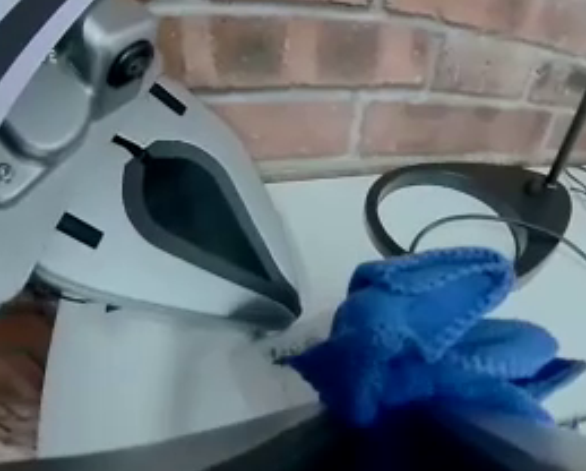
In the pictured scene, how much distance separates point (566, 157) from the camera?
233mm

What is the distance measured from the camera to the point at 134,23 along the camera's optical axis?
0.084 metres

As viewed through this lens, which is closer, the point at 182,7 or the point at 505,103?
the point at 182,7

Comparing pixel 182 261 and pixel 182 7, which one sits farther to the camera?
pixel 182 7

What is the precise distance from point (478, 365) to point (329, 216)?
172 mm

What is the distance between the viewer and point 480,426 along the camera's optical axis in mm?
75

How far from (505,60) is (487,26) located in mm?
42

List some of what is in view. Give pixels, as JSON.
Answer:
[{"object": "blue cloth", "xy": [426, 331]}]

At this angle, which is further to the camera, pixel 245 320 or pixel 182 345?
pixel 182 345

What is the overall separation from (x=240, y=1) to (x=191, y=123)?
4.76 inches

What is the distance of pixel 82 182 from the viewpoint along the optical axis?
9.5 cm

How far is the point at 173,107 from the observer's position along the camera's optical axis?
0.407 feet

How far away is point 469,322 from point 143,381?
15.2cm

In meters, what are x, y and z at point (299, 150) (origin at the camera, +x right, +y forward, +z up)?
(0.004, 0.275, 0.069)

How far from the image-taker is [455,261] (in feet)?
0.351

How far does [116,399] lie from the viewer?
15.5 centimetres

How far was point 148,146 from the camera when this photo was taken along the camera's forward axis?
0.112 metres

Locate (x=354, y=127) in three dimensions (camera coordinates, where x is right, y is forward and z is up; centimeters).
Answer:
(4.8, 26.9, 8.9)
